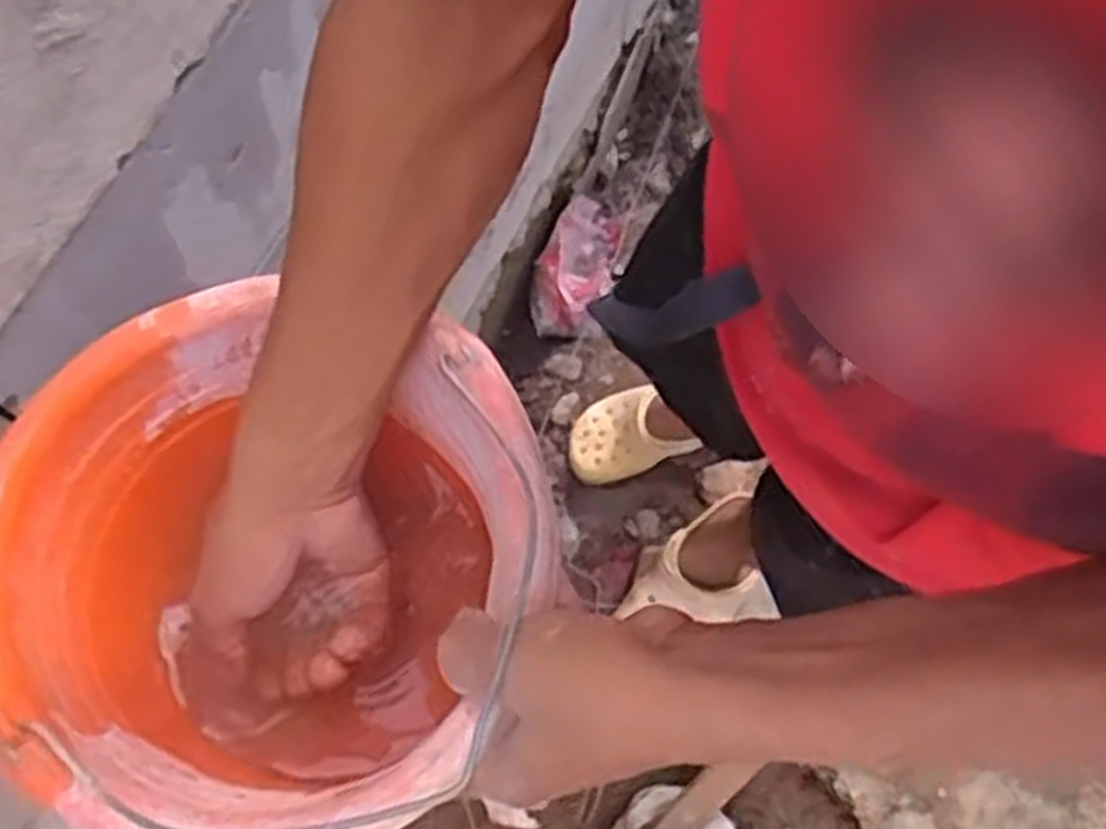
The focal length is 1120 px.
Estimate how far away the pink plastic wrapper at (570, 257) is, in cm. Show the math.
Edge pixels: (606, 208), (541, 337)
Physical span ≈ 20.3 cm
Apparent span = √((606 − 541)² + (337 − 208)²) = 144 px
Distance = focal length × physical span ÷ apparent span = 1120 × 20.3 ÷ 144 = 157.9 cm
